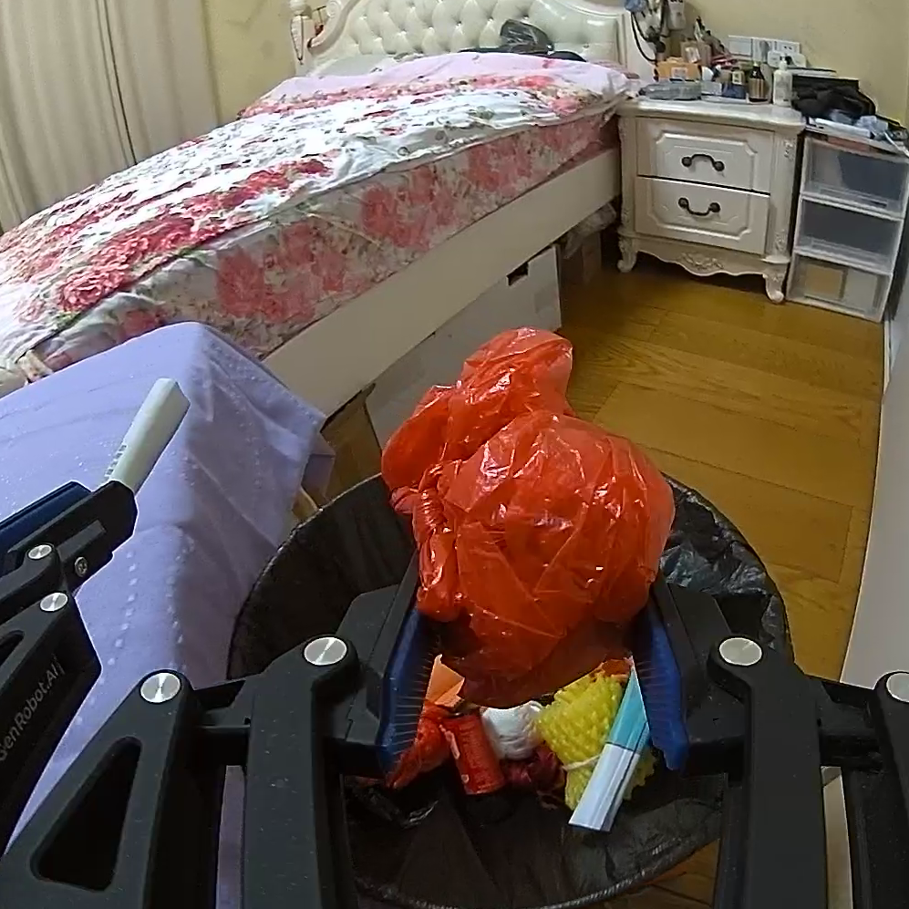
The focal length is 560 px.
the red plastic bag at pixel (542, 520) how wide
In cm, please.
4.4

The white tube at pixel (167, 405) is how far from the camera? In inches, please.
6.7

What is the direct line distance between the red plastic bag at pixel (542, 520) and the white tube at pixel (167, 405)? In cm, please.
15.6

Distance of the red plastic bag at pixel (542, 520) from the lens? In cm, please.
9.0

